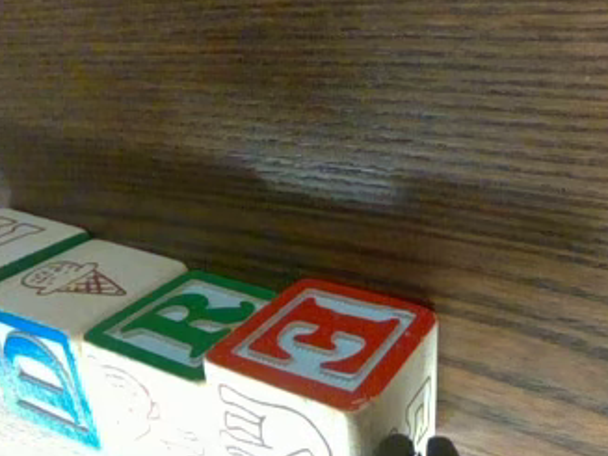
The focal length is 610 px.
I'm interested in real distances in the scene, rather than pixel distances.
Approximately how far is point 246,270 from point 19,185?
6.9cm

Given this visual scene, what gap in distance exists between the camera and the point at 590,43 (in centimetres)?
7.6

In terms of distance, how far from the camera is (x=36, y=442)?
0.222m

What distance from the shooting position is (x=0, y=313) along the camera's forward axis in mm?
127

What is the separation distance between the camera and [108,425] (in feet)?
0.400

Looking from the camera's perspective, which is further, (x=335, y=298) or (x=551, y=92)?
(x=335, y=298)

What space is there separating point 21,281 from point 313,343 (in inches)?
2.76

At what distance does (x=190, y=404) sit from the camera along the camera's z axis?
0.104 m

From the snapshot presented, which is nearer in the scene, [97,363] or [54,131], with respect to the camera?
[97,363]

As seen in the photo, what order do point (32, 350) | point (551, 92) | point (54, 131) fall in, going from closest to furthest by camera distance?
1. point (551, 92)
2. point (32, 350)
3. point (54, 131)

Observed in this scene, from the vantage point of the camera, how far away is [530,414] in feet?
0.337

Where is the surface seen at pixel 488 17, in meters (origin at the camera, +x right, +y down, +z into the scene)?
(0.026, -0.030, 0.082)

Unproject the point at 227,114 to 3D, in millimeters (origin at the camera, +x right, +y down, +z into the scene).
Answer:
(-13, -21, 116)

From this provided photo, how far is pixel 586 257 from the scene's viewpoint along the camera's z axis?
86 mm

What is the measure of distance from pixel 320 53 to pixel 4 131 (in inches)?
3.65

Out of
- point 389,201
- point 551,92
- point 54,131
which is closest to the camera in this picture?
point 551,92

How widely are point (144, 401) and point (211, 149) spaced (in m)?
0.048

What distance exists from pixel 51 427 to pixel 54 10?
85 millimetres

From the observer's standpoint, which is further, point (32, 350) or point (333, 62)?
point (32, 350)

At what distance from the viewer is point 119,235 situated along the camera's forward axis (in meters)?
0.149

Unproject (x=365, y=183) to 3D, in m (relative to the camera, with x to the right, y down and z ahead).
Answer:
(0.011, -0.008, 0.105)

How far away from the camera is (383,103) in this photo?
0.317 feet
